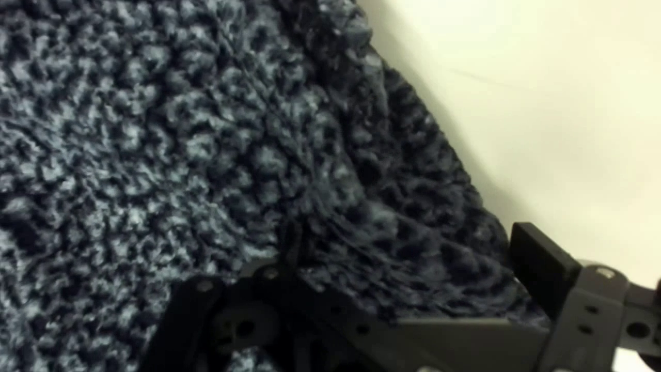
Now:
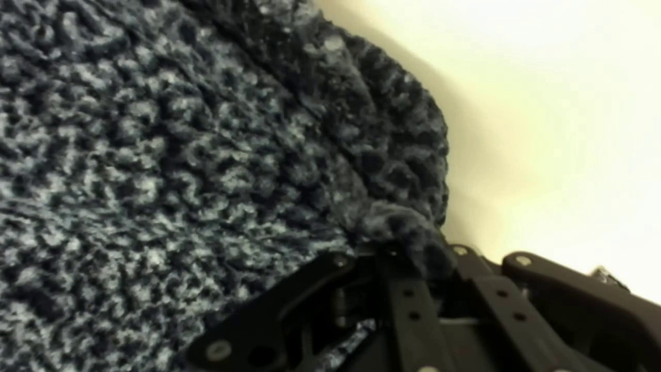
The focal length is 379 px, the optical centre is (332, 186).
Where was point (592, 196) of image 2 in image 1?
hidden
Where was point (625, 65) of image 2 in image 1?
[645, 197]
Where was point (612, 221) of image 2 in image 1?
hidden
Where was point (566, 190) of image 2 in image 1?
hidden
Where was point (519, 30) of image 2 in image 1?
[560, 138]
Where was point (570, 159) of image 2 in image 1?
hidden
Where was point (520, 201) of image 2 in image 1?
hidden
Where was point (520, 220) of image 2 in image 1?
hidden
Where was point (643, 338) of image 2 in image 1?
on the gripper
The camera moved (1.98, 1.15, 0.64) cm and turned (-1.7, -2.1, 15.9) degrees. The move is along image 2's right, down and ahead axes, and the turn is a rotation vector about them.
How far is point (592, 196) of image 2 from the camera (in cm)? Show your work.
Match in image 1: hidden, so can't triangulate
Estimated depth ≈ 18.1 cm
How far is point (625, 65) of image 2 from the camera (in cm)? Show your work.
Match in image 1: (645, 197)
Lens distortion: small
Without the rotation = (645, 197) rotated by (1.7, 2.1, -15.9) degrees = (659, 95)
Disparity in x = 659 - 625 = 34 px
Pixels from centre = 659 - 332 = 327 px
Depth = (focal length · move right - pixels from centre · move ahead) / disparity = (379 · 1.98 - 327 · 0.64) / 34 = (750.42 - 209.28) / 34 = 541.14 / 34 = 15.9 cm
